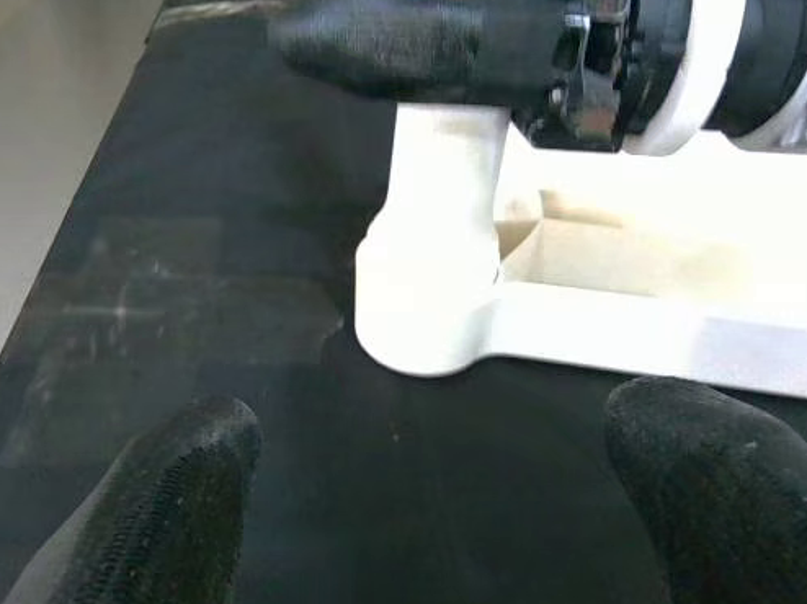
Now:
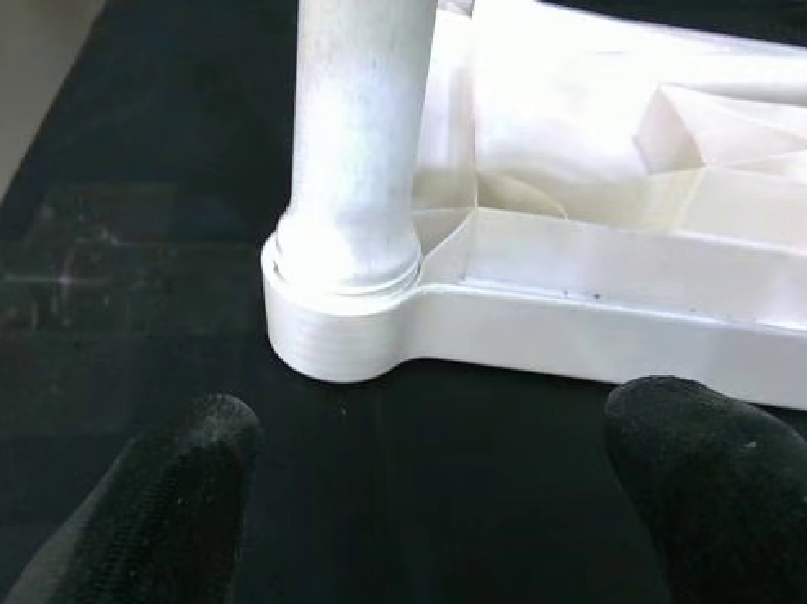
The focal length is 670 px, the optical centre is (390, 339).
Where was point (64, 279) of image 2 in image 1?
[120, 311]
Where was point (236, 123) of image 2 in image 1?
[276, 159]
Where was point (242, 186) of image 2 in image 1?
[285, 220]
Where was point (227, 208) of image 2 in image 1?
[272, 240]
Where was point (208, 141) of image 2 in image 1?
[250, 176]
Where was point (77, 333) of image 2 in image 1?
[134, 362]
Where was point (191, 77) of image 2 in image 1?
[232, 115]
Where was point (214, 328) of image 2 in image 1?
[265, 357]
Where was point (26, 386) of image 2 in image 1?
[88, 412]
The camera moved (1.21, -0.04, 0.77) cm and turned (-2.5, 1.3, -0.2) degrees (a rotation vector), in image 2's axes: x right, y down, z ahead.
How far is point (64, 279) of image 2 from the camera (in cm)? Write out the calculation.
Match in image 1: (120, 311)
Lens distortion: small
Without the rotation = (120, 311) rotated by (2.5, -1.3, 0.2) degrees = (102, 280)
Shift in x = 102 - 64 = 38 px
Pixels from centre = 102 - 390 = -288 px
Depth = (focal length × move right - pixels from centre × move ahead) / shift = (670 × 1.21 - (-288) × 0.77) / 38 = (810.7 - (-221.76)) / 38 = 1032.46 / 38 = 27.2 cm
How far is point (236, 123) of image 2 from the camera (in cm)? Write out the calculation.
Match in image 1: (276, 159)
Lens distortion: small
Without the rotation = (276, 159) rotated by (2.5, -1.3, 0.2) degrees = (259, 126)
Shift in x = 259 - 236 = 23 px
Pixels from centre = 259 - 390 = -131 px
Depth = (focal length × move right - pixels from centre × move ahead) / shift = (670 × 1.21 - (-131) × 0.77) / 23 = (810.7 - (-100.87)) / 23 = 911.57 / 23 = 39.6 cm
